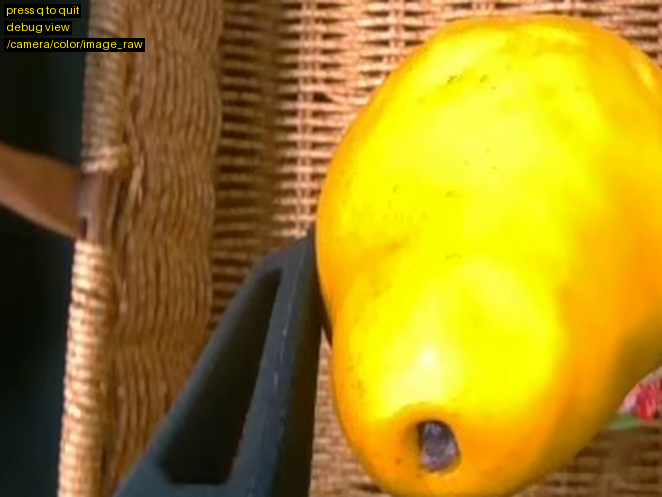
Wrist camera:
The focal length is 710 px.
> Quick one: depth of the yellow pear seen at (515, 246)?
It's roughly 85 mm from the lens.
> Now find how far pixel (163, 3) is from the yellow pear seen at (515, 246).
154 mm
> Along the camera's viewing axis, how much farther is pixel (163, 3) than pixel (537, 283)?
Roughly 124 mm.
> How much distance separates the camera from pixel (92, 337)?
It's 179 mm away.
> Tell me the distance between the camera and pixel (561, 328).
81 mm or so.
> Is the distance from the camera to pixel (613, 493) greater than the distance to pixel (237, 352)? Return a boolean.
True
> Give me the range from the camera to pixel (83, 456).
I'd say 175 mm.
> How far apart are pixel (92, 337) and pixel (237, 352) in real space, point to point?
It comes to 84 mm.
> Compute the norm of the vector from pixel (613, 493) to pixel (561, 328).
It's about 152 mm.
